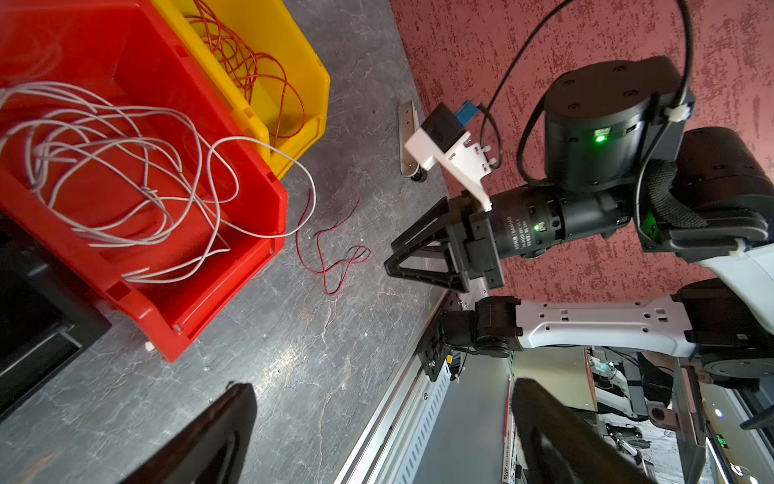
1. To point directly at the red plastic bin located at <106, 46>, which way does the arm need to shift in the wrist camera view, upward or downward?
It has to go up to point at the red plastic bin located at <106, 46>.
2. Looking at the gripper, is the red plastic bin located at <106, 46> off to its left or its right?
Left, that's it.
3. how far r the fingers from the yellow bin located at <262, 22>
About 32.2 cm straight-line.
